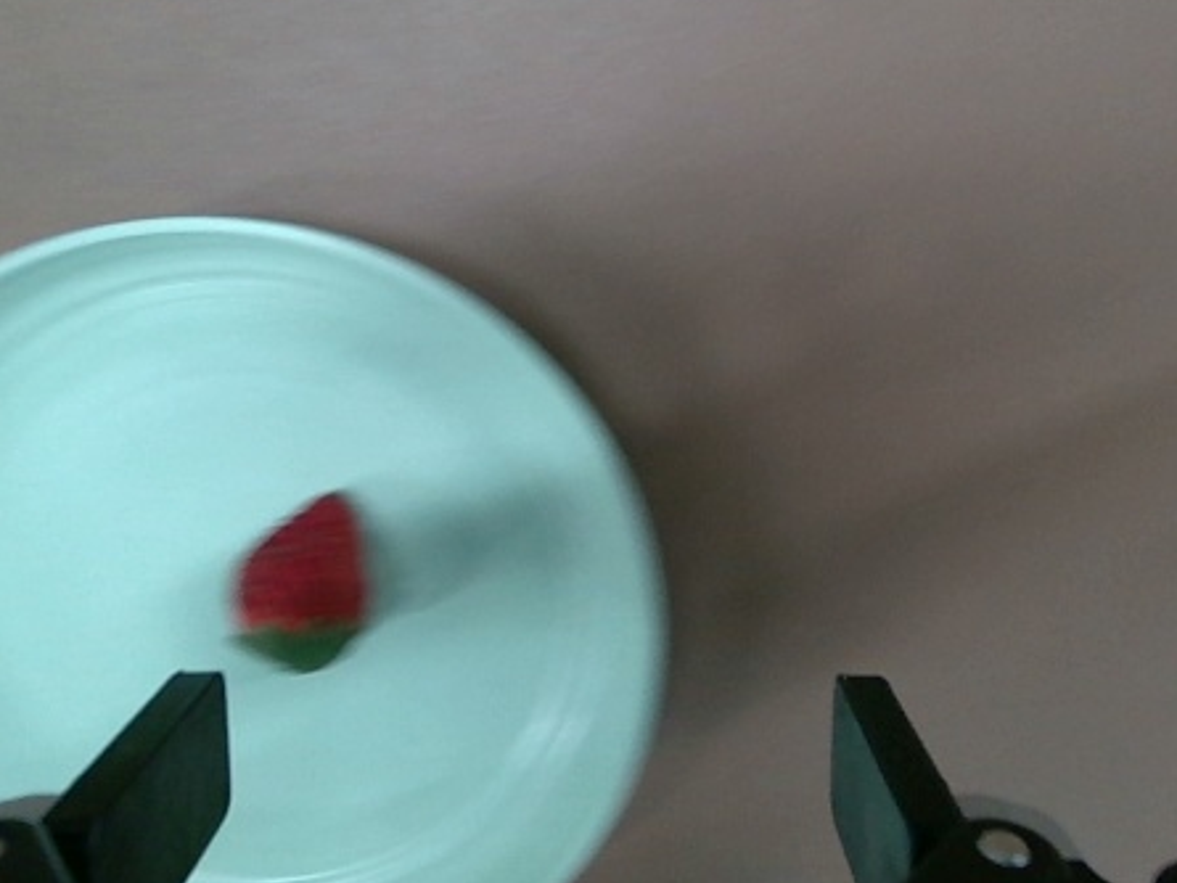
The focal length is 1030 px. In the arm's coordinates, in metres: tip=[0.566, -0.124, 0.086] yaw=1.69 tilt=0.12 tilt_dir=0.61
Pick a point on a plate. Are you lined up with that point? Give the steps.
Plate: pixel (9, 432)
Where the gripper would land: (535, 505)
Error right in the picture ≈ -0.123 m
Error up in the picture ≈ 0.022 m
Picture right, in the arm's axes = (cos(yaw), sin(yaw)) = (cos(1.69), sin(1.69)) = (-0.119, 0.993)
Picture up, in the arm's axes = (-sin(yaw), cos(yaw)) = (-0.993, -0.119)
Move = error right × picture right + error up × picture up = -0.123 × (-0.119, 0.993) + 0.022 × (-0.993, -0.119) = (-0.007, -0.125) m
Goal = tip + move = (0.566, -0.124) + (-0.007, -0.125) = (0.559, -0.249) m
Length of the move = √((-0.007)² + (-0.125)²) = 0.125 m
Lined up (within 0.02 m)? 0.125 ≥ 0.02, so no
